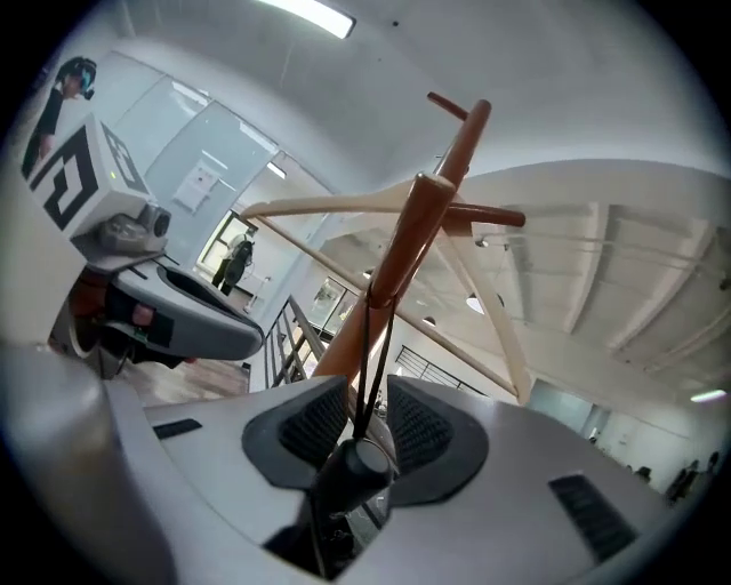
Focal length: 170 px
[request] Give an estimate of the distance between the spot at x=509, y=294 and the spot at x=509, y=254. Report lengths in feet. A rough figure will do. Format: JSON
[reply] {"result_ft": 5}
[request] Give an estimate of the distance between the spot at x=368, y=136 and the spot at x=367, y=171. Report lengths in feet. A rough figure will do. Format: JSON
[reply] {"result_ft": 2}
[request] Give an estimate of the distance between the spot at x=436, y=376 and the spot at x=319, y=246. Report lengths in feet. A rough figure will do. Format: JSON
[reply] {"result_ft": 23}
[request] Tell me the distance from the camera to the spot at x=368, y=136. Report lengths in feet. A rough figure will do. Format: JSON
[reply] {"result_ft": 8}
[request] which is deeper the spot at x=319, y=246 or the spot at x=509, y=254
Format: JSON
[reply] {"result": "spot at x=509, y=254"}
